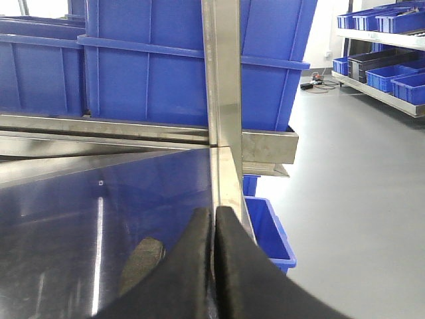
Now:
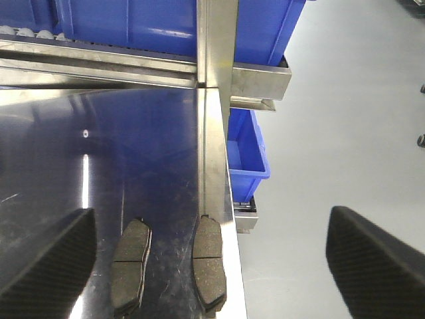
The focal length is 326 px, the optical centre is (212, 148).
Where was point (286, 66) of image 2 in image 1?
[292, 131]
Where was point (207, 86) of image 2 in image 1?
[219, 146]
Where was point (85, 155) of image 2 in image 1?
[100, 198]
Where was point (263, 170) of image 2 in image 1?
[288, 258]
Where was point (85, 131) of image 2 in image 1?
[100, 181]
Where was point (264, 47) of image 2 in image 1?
[269, 117]
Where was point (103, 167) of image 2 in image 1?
[118, 205]
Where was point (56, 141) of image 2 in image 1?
[74, 189]
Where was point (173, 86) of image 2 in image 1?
[188, 149]
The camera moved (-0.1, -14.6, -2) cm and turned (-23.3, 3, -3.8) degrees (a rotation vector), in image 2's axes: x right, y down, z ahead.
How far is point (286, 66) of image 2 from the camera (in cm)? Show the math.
In image 1: (292, 131)
Lens distortion: small
Corrected for the turn = (292, 131) rotated by (23.3, -3, 3.8) degrees = (287, -6)
Parallax in y = -6 − 66 = -72 px
Pixels from centre = -6 − 148 = -154 px
Depth = (focal length × move down − pixels from centre × move ahead) ÷ parallax = (326 × (-14.6) − (-154) × (-2)) ÷ (-72) = (-4759.6 − 308) ÷ (-72) = -5067.6 ÷ (-72) = 70.4 cm
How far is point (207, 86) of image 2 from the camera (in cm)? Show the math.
In image 1: (219, 146)
Lens distortion: small
Corrected for the turn = (219, 146) rotated by (23.3, -3, 3.8) degrees = (206, 5)
Parallax in y = 5 − 86 = -81 px
Pixels from centre = 5 − 148 = -143 px
Depth = (focal length × move down − pixels from centre × move ahead) ÷ parallax = (326 × (-14.6) − (-143) × (-2)) ÷ (-81) = (-4759.6 − 286) ÷ (-81) = -5045.6 ÷ (-81) = 62.3 cm
